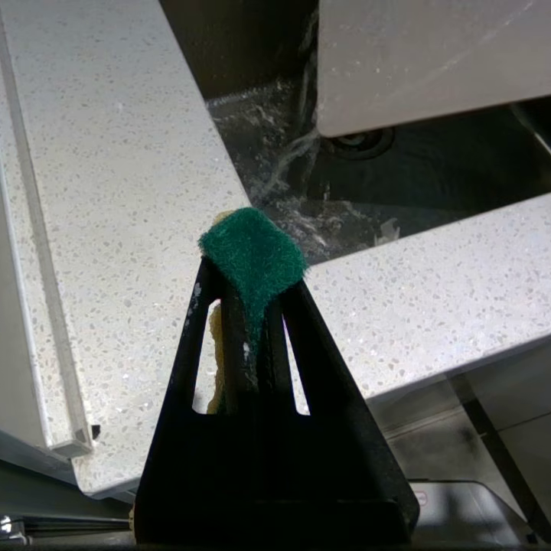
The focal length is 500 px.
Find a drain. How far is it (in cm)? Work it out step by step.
Pixel: (360, 146)
Endpoints: (330, 151), (392, 140)
Apparent size = √((392 - 330)² + (151 - 140)²) = 63 px
True size ≈ 9.1 cm
Distance = focal length · true size / apparent size = 500 · 9.1 / 63 = 72.2 cm
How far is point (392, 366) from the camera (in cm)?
31.3
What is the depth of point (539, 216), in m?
0.362
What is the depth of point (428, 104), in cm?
46.1
